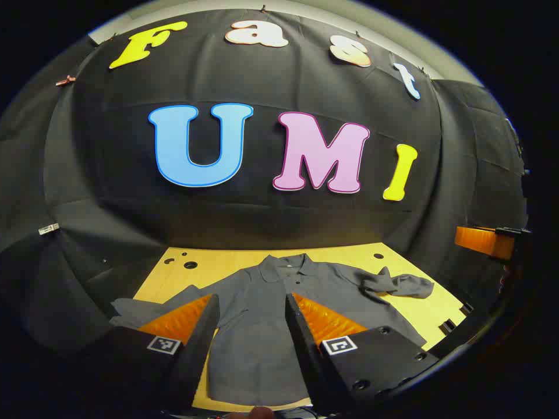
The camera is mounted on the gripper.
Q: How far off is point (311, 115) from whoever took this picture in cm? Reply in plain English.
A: Its depth is about 54.2 centimetres.
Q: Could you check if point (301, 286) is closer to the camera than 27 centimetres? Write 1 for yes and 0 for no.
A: 0
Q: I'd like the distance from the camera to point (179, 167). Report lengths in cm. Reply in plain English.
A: Roughly 52.8 centimetres.
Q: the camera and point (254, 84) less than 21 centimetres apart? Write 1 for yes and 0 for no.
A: 0
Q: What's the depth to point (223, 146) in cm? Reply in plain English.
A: About 53.7 centimetres from the camera.
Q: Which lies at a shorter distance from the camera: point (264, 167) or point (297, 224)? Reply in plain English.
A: I'd say point (264, 167).
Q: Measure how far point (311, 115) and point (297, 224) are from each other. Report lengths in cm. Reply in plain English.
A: Best guess: 47.1 centimetres.
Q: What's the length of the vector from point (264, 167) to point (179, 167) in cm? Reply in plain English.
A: They're about 28.0 centimetres apart.
